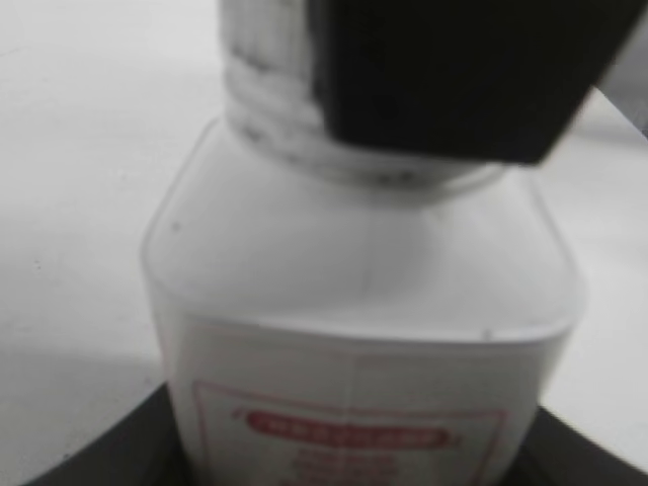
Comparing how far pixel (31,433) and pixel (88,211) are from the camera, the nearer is pixel (31,433).
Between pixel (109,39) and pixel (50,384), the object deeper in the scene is pixel (109,39).
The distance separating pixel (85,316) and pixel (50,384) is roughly 25 millimetres.
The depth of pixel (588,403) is 157 millimetres.
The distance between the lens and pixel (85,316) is 157 millimetres.
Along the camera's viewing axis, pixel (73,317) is 156 millimetres out.
